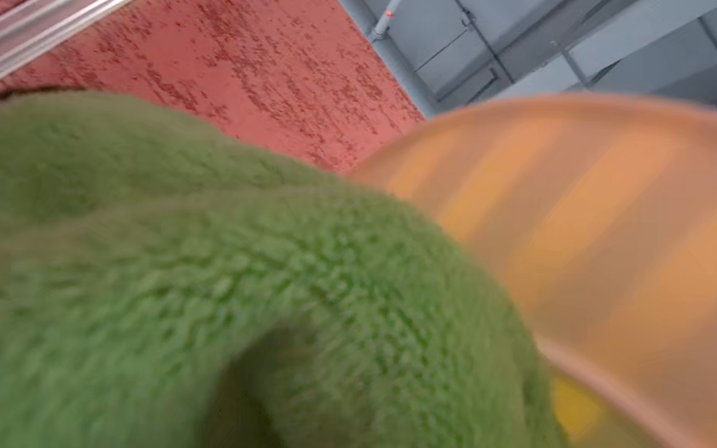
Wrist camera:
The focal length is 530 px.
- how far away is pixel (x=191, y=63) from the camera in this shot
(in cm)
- It's about 65.6 cm away.
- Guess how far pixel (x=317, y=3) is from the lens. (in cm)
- It's about 68.9 cm away.
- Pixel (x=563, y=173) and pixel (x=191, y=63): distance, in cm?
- They're about 63.0 cm apart.
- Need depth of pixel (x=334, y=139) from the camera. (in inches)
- I'd say 27.0 in.
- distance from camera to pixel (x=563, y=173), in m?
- 0.093 m from the camera.
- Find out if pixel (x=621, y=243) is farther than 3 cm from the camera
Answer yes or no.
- yes
